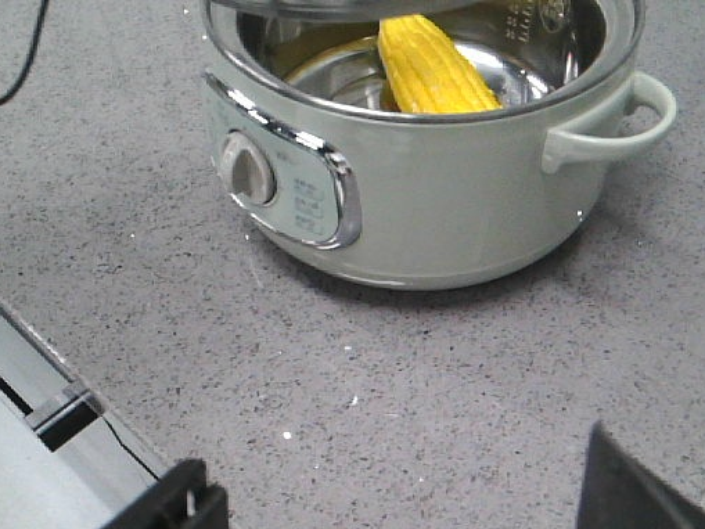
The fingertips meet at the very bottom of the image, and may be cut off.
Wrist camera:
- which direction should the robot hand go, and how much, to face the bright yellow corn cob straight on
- 2.2 centimetres right, 6.0 centimetres up
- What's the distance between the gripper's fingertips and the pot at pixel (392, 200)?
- 23.4 centimetres
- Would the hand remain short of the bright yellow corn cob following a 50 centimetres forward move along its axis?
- no
